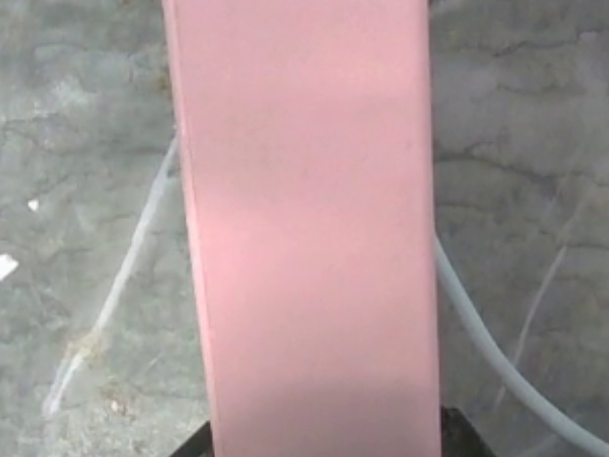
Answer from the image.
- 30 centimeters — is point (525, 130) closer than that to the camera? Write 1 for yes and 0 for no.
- 1
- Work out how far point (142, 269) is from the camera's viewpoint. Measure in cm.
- 17.9 centimeters
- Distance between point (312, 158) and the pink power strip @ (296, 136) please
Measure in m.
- 0.003 meters
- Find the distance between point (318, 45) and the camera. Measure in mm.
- 93 millimeters
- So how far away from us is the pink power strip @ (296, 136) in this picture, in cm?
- 9.5 centimeters
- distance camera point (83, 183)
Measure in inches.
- 7.1 inches
